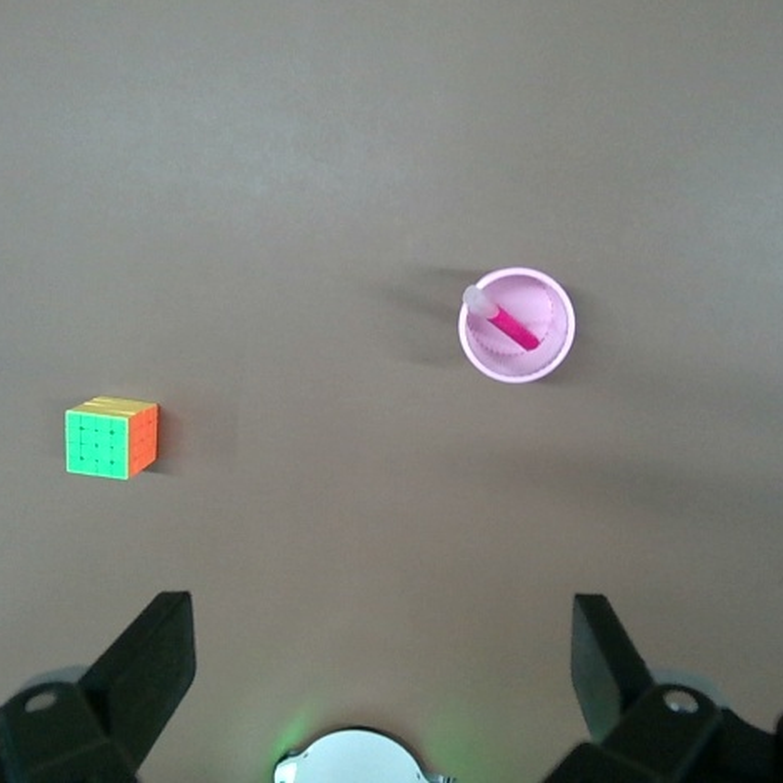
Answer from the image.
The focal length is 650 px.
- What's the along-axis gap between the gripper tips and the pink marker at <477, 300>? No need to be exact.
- 13 in
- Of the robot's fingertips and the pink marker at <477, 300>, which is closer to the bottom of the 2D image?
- The robot's fingertips
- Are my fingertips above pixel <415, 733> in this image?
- Yes
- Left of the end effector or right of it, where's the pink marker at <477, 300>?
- Right
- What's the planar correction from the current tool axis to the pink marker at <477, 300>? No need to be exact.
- Right: 2 in; up: 4 in
